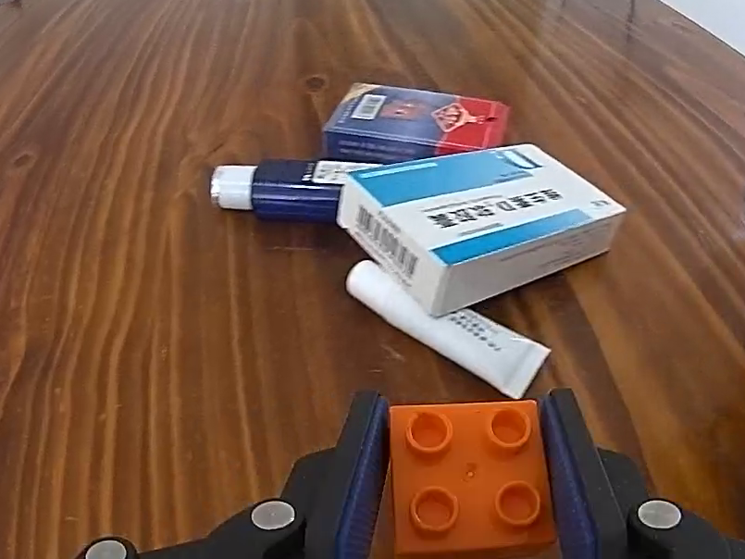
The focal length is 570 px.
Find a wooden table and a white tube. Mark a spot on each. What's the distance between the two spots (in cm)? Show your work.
Wooden table: pixel (50, 215), depth ≈ 23.9 cm
White tube: pixel (448, 326), depth ≈ 19.8 cm
Gap across the image ≈ 21.3 cm
Depth gap = 23.9 − 19.8 = 4.1 cm
Distance = √(gap across the image² + depth gap²) = √(21.3² + 4.1²) = 21.7 cm
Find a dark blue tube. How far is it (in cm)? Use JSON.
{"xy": [276, 189], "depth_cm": 24.0}
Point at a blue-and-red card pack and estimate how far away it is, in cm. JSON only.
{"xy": [417, 118], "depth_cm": 29.6}
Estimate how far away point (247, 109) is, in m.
0.33
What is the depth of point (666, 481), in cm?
17.5
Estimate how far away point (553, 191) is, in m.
0.24
